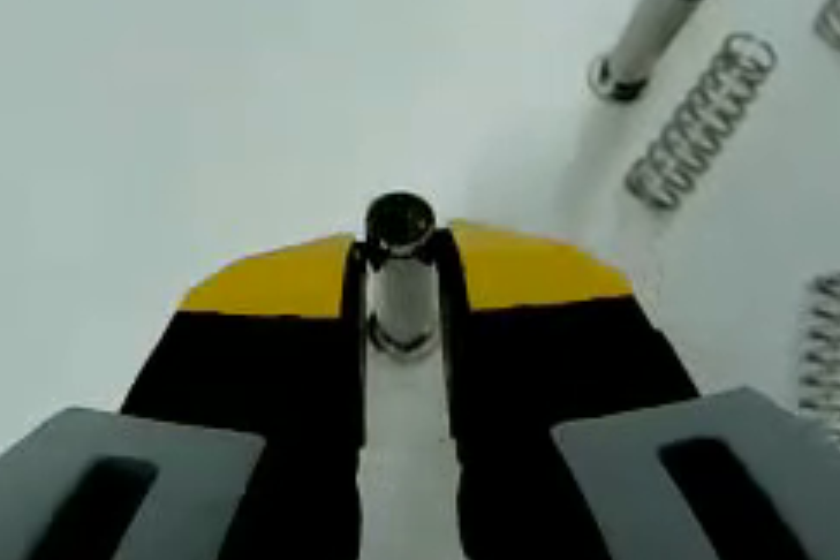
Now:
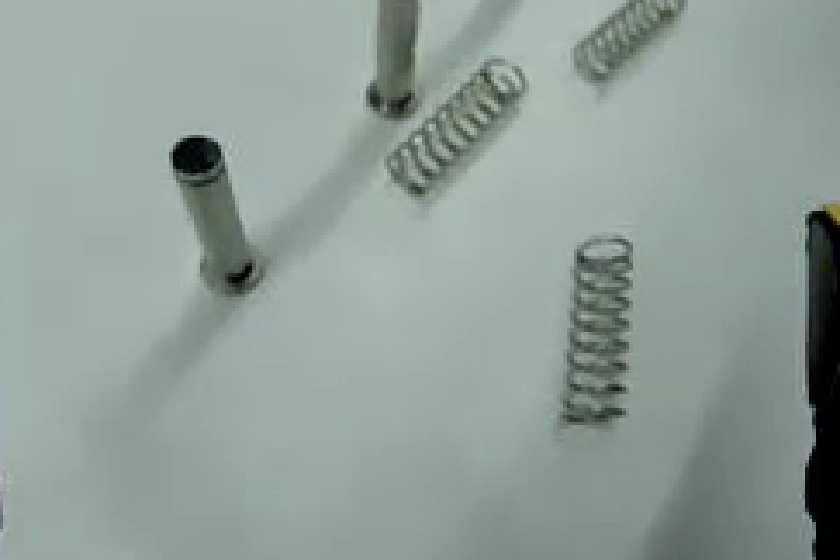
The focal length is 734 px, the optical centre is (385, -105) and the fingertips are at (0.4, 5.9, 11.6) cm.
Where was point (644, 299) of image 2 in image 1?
out of view
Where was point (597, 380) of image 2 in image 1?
[826, 426]
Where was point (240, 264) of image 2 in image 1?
[413, 333]
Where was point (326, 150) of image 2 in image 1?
[554, 159]
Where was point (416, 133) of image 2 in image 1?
[661, 134]
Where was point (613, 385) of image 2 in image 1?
out of view
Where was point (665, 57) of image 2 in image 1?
out of view
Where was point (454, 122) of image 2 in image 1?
[703, 119]
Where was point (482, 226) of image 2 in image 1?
[721, 244]
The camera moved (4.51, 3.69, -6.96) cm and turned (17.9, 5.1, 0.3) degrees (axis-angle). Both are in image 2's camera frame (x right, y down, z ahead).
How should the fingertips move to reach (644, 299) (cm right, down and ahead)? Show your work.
In image 1: out of view, so can't triangulate
Estimated depth ~ 17.7 cm
Right of the camera ~ 7.4 cm
Down from the camera ~ 11.5 cm
From the fingertips = (right, down, depth) - fingertips = (7.4, 11.5, 17.7) - (0.4, 5.9, 11.6) = (7.0, 5.6, 6.1) cm
If I closed now, would that point be between the fingertips? no
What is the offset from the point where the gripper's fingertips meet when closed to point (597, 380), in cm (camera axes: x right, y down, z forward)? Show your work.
In image 1: (826, 426)
Lens distortion: too large to triangulate
Estimated depth ~ 15.7 cm
Right of the camera ~ 5.6 cm
Down from the camera ~ 12.8 cm
From the fingertips = (right, down, depth) - fingertips = (5.6, 12.8, 15.7) - (0.4, 5.9, 11.6) = (5.2, 6.9, 4.1) cm
If I closed now, would that point be between the fingertips? no
